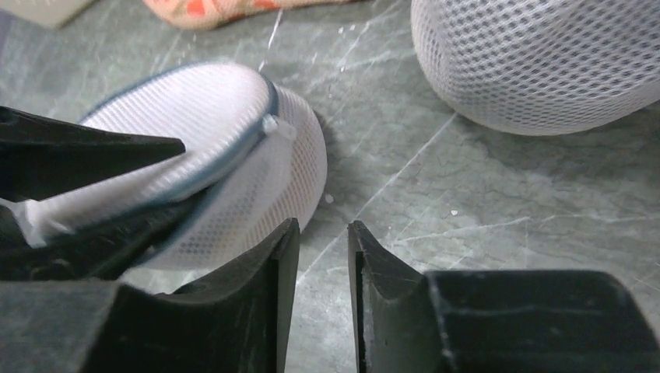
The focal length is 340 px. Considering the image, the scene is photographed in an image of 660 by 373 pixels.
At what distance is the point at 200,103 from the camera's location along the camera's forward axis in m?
0.212

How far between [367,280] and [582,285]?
51 millimetres

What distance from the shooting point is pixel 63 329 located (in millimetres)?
31

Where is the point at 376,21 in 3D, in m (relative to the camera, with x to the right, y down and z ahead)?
(0.033, -0.135, 0.278)

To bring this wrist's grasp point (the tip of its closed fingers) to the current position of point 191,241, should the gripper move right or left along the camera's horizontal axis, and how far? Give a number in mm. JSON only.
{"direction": "left", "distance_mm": 72}

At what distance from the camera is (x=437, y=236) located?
0.794 ft

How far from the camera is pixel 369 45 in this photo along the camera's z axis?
279 millimetres

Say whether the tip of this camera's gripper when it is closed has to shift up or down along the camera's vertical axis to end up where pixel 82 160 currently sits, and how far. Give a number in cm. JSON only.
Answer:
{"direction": "up", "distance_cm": 2.9}

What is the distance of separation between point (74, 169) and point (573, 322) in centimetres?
17.4

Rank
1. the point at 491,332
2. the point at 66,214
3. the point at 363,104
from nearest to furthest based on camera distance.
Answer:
1. the point at 491,332
2. the point at 66,214
3. the point at 363,104

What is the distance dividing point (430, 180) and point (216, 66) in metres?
0.173

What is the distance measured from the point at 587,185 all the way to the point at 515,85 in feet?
0.321

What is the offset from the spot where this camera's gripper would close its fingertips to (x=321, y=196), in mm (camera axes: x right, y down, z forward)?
(-7, -9, 133)

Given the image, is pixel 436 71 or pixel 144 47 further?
pixel 144 47

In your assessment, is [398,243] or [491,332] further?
[398,243]

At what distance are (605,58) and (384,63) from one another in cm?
15.4

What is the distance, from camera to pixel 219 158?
17.8 centimetres

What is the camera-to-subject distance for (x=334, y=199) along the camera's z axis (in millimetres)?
277

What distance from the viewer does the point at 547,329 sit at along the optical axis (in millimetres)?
30

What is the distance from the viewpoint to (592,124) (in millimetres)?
185

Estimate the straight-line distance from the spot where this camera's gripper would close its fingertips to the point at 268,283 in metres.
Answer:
0.063

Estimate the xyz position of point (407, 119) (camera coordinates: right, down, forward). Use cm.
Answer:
(5.5, -5.1, 26.0)

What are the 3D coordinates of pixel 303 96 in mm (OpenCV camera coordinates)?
(-29, -78, 299)

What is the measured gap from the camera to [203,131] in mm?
193

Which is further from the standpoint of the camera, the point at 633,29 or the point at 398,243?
the point at 398,243

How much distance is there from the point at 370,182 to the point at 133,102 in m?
0.177

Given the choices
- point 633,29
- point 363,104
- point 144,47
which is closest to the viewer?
point 633,29
